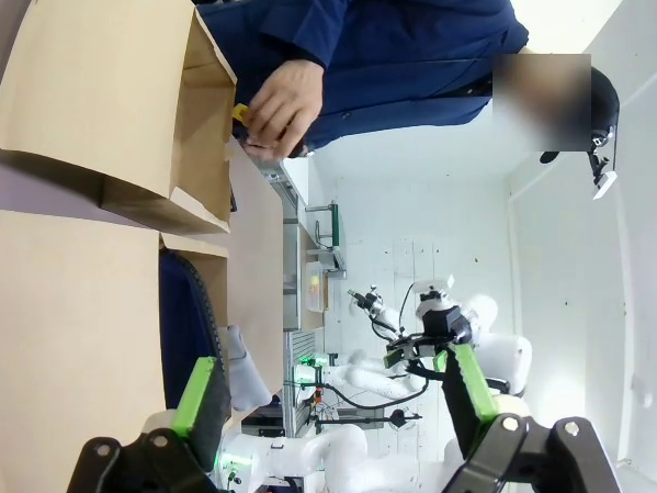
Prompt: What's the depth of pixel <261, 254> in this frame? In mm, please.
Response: 994mm

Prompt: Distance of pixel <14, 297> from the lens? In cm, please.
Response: 19.8cm

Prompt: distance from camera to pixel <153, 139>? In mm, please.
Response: 331mm

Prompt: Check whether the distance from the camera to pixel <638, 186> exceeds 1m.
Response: yes

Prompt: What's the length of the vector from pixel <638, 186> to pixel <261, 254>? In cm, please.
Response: 209.8cm

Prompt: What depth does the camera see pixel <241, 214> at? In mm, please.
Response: 840mm

